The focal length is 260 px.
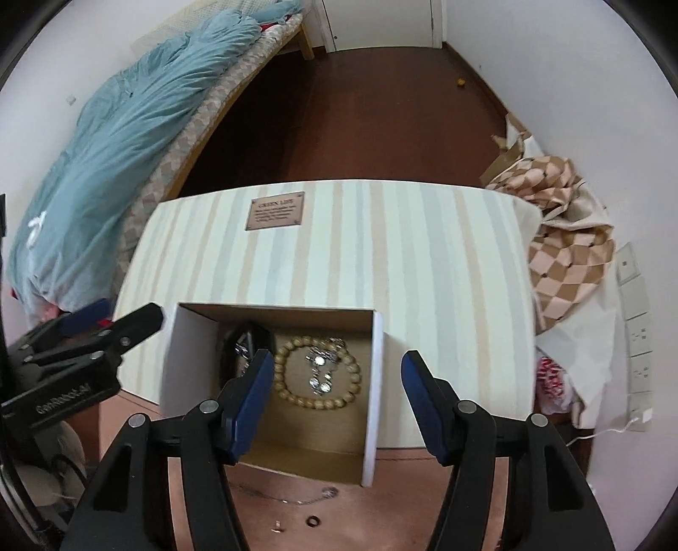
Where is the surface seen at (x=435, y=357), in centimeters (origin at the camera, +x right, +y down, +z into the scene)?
(8.7, 6.1, 21.4)

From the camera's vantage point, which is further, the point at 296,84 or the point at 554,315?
the point at 296,84

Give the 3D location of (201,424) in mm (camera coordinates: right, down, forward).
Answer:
(-41, 41, 64)

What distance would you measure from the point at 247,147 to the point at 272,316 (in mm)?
1174

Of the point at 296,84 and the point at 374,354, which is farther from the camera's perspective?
the point at 296,84

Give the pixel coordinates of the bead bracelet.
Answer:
(318, 373)

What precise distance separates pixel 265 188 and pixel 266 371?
0.284m

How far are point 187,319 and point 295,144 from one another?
1.031 metres

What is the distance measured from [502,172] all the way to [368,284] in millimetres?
579

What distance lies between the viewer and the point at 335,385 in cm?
21.9

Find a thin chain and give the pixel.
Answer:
(330,492)

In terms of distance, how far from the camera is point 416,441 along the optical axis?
19.1cm

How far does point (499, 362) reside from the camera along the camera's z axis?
0.199m

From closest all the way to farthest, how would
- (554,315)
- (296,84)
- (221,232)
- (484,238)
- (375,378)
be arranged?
1. (375,378)
2. (484,238)
3. (221,232)
4. (554,315)
5. (296,84)

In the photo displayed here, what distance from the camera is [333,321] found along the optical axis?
0.202 meters

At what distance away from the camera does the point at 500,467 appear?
0.162 metres

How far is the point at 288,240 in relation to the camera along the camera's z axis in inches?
11.22

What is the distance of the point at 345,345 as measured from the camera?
22.8 cm

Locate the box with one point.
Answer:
(271, 407)

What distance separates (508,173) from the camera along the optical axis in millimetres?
499
